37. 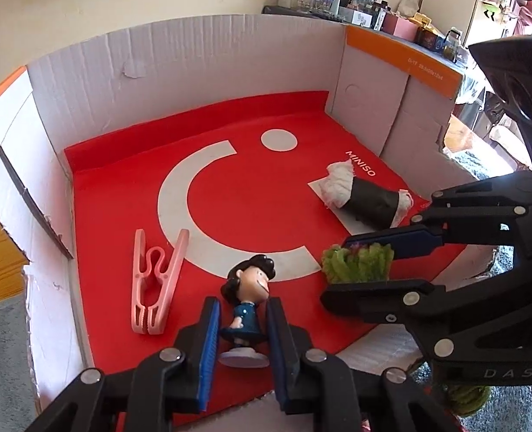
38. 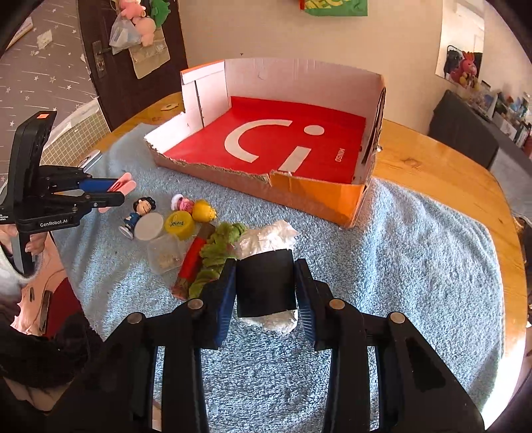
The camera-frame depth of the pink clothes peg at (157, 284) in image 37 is 12.4 cm.
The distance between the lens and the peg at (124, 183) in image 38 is 20.9 cm.
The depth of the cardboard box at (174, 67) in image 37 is 17.2 cm.
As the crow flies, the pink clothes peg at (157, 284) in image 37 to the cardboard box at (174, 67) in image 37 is 15.7 cm.
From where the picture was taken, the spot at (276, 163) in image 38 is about 24.3 cm away.
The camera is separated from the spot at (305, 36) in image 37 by 19.8 cm.
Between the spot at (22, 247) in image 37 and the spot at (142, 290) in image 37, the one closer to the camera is the spot at (22, 247) in image 37.
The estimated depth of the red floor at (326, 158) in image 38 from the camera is 24.5 cm.
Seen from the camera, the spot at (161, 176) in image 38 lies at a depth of 25.2 cm.
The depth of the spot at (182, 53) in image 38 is 117.1 cm.
